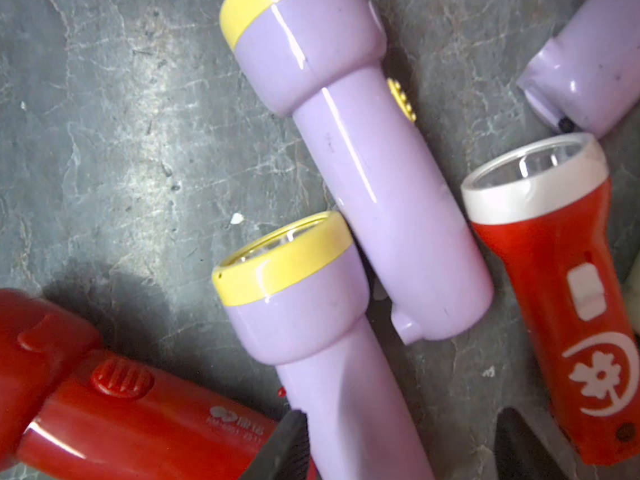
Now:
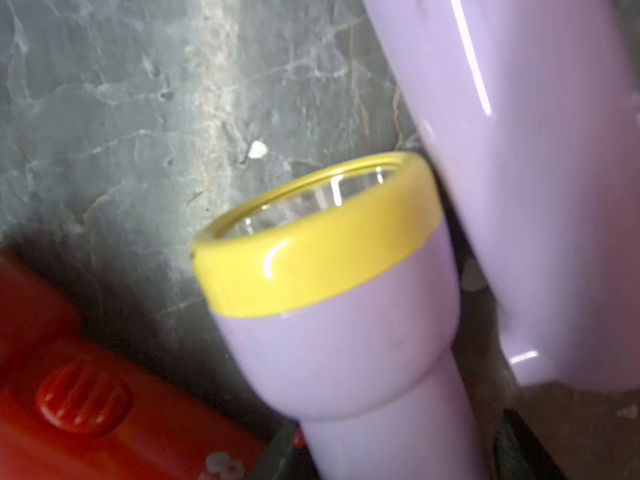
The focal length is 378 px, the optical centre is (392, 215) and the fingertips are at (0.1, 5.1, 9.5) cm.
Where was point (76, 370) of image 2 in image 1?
[114, 362]
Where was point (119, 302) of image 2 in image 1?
[131, 333]
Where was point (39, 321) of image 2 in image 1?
[83, 337]
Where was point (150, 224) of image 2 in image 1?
[159, 274]
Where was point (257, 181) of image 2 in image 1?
[236, 238]
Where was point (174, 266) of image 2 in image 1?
[175, 302]
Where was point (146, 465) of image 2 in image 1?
[169, 415]
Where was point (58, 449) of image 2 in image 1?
[104, 416]
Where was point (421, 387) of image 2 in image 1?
[351, 336]
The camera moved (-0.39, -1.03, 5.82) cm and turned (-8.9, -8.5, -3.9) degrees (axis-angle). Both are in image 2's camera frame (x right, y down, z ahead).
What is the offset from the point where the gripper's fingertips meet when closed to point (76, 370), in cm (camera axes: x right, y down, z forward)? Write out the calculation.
In image 1: (114, 362)
Lens distortion: small
Without the rotation = (114, 362) rotated by (8.9, 8.5, 3.9) degrees = (195, 273)
Parallax in x = 195 - 76 = 119 px
Pixels from centre = 195 - 392 = -197 px
Depth = (focal length × move right - pixels from centre × move ahead) / parallax = (378 × (-0.39) - (-197) × 5.82) / 119 = (-147.42 - (-1146.54)) / 119 = 999.12 / 119 = 8.4 cm
Right of the camera ≈ -7.0 cm
Down from the camera ≈ 3.2 cm
Offset = (right, down, depth) - fingertips = (-7.0, 3.2, 8.4) - (0.1, 5.1, 9.5) = (-7.1, -1.9, -1.1) cm
Between the fingers? no
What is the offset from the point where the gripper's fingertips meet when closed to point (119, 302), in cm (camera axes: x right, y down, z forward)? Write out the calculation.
In image 1: (131, 333)
Lens distortion: small
Without the rotation = (131, 333) rotated by (8.9, 8.5, 3.9) degrees = (208, 250)
Parallax in x = 208 - 119 = 89 px
Pixels from centre = 208 - 392 = -184 px
Depth = (focal length × move right - pixels from centre × move ahead) / parallax = (378 × (-0.39) - (-184) × 5.82) / 89 = (-147.42 - (-1070.88)) / 89 = 923.46 / 89 = 10.4 cm
Right of the camera ≈ -7.5 cm
Down from the camera ≈ 2.2 cm
Offset = (right, down, depth) - fingertips = (-7.5, 2.2, 10.4) - (0.1, 5.1, 9.5) = (-7.6, -2.9, 0.9) cm
Between the fingers? no
